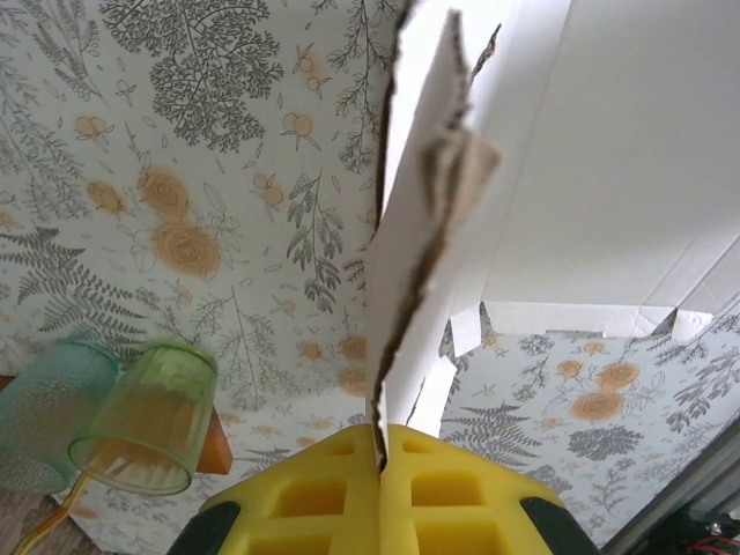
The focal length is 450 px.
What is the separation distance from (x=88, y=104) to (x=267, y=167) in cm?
9.8

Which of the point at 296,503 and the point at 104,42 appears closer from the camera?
the point at 296,503

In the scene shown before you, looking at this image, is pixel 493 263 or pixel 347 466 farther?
pixel 493 263

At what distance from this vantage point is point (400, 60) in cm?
20.9

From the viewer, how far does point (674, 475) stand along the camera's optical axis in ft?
1.416

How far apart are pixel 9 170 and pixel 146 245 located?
86mm

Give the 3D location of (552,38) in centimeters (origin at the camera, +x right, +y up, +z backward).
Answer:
(8.0, 10.6, -19.9)

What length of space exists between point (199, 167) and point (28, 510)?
58.5cm

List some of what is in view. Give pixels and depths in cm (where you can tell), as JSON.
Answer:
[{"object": "thin cardboard", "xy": [407, 265]}, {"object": "orange block", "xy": [213, 449], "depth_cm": 43.4}]

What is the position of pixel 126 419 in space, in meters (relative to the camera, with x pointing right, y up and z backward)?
(-0.162, -0.093, -0.293)

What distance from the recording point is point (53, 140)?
0.253 m

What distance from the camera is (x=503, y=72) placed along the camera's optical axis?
8.11 inches

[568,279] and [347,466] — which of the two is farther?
[568,279]

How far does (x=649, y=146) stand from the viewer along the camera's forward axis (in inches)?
9.00

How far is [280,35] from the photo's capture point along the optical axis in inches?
8.24

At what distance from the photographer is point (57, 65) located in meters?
0.226

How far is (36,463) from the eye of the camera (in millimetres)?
316

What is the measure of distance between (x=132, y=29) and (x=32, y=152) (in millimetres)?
105
